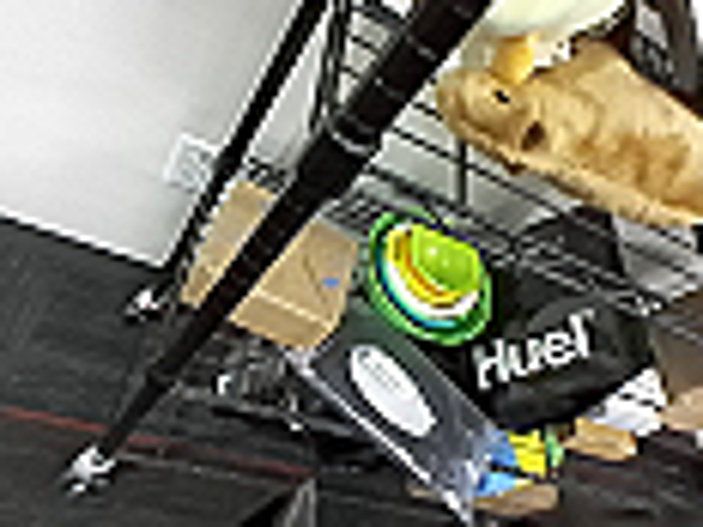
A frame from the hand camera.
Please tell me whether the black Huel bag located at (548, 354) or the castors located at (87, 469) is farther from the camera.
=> castors
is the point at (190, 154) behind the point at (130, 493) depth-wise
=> no
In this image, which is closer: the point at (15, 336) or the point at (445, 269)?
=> point at (445, 269)
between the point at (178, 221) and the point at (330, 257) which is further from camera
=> point at (178, 221)
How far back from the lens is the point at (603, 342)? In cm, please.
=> 64.9
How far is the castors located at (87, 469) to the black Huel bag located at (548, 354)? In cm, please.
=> 78.0
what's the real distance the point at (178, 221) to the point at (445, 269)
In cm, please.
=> 50.6
